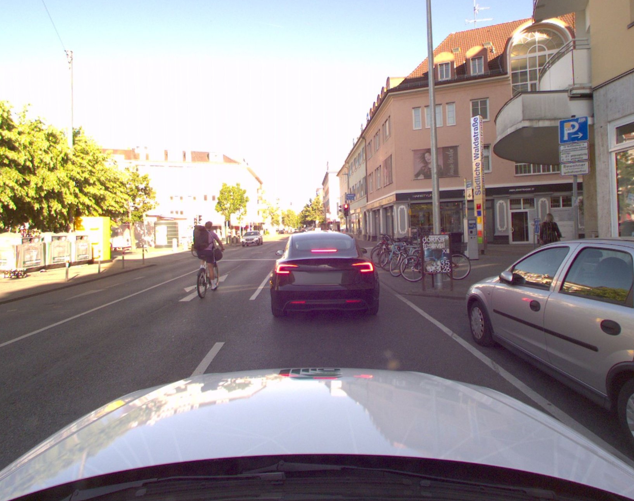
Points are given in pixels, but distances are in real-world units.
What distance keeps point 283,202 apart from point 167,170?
3042cm

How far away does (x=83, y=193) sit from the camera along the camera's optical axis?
62.9 feet

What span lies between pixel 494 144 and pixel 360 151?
33.3 meters

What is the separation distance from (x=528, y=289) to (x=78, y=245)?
62.7ft

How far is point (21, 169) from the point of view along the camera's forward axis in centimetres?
1515

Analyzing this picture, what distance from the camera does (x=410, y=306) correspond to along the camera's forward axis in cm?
722

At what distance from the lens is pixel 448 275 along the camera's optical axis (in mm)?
10114

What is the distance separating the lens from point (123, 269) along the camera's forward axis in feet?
54.2

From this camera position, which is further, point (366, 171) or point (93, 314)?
point (366, 171)

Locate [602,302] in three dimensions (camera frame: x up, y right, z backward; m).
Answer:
(-0.37, 2.08, -2.85)

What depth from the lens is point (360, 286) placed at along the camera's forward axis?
5877 mm

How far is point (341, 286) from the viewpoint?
5.85 metres

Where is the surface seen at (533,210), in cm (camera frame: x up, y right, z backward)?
(264, 1401, -2472)

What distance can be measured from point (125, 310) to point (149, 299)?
1.16m

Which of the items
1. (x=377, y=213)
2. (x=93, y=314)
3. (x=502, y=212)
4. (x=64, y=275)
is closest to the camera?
(x=93, y=314)

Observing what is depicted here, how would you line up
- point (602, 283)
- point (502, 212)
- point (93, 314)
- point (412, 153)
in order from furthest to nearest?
point (412, 153), point (502, 212), point (93, 314), point (602, 283)

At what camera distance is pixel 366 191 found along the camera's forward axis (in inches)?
1557

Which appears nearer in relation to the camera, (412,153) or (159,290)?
(159,290)

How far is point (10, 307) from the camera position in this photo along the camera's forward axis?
8769mm

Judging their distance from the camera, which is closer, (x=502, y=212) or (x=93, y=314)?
(x=93, y=314)

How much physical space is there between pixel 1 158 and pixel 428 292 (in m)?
16.1

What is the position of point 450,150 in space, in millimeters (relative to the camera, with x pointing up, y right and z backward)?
(6897, 9183, -25931)

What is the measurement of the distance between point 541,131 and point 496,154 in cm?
276
